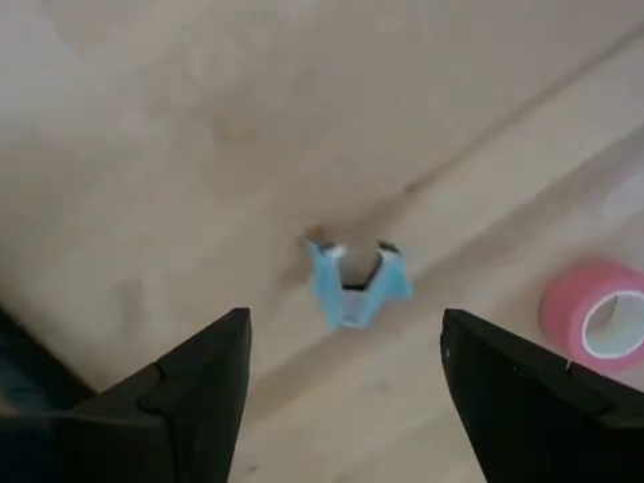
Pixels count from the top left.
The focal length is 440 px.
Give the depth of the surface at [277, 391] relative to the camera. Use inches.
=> 10.5 inches
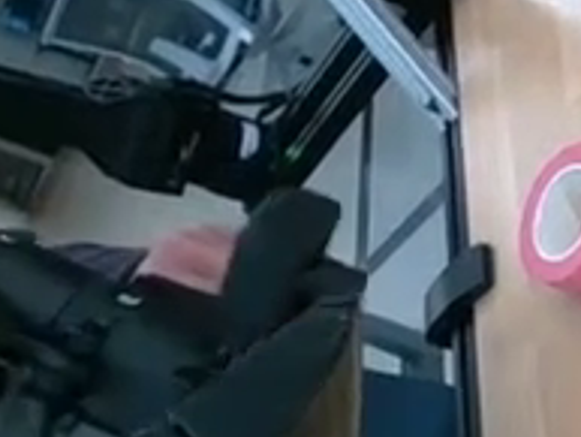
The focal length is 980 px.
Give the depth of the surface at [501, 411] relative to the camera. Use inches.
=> 17.1 inches
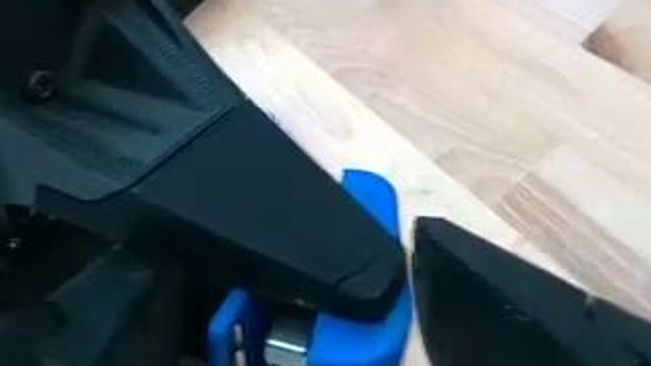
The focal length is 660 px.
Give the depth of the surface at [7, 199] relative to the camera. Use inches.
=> 3.6 inches
